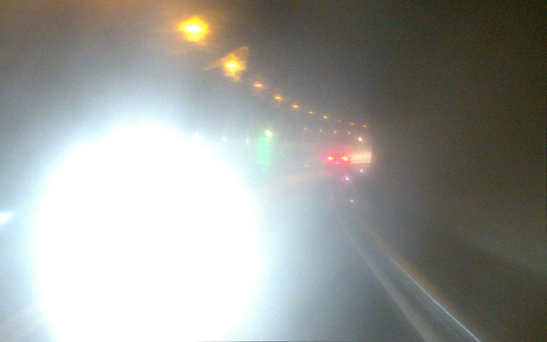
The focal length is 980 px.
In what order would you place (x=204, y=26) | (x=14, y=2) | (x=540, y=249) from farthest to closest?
(x=204, y=26), (x=14, y=2), (x=540, y=249)

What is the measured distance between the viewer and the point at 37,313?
942 centimetres

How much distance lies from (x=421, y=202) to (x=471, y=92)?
6040 mm

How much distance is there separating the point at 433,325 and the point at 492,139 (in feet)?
19.3

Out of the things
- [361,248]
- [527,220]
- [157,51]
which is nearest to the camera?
[527,220]

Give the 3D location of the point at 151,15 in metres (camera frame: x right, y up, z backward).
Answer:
(-3.04, 3.83, -24.76)

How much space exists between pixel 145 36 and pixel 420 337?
2225 cm

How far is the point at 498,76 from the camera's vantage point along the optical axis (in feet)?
45.4

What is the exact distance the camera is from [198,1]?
22734mm

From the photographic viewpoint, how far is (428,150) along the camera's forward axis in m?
21.9

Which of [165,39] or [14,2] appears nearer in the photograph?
[14,2]

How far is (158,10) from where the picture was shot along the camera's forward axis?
22.4 metres

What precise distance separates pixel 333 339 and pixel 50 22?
59.2 feet

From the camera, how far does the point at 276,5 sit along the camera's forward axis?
23.4 m

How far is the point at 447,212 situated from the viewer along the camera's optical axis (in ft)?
58.2

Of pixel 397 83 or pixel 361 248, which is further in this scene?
pixel 397 83

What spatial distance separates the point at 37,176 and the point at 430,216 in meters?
12.6

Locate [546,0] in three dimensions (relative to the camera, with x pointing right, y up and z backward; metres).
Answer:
(3.03, 1.83, -10.77)

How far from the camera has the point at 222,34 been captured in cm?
2908

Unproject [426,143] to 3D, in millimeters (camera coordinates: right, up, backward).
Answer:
(3451, 539, -21729)

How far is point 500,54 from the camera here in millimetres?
13398

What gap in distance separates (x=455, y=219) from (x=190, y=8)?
9653 mm

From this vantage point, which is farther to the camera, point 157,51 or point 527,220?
point 157,51
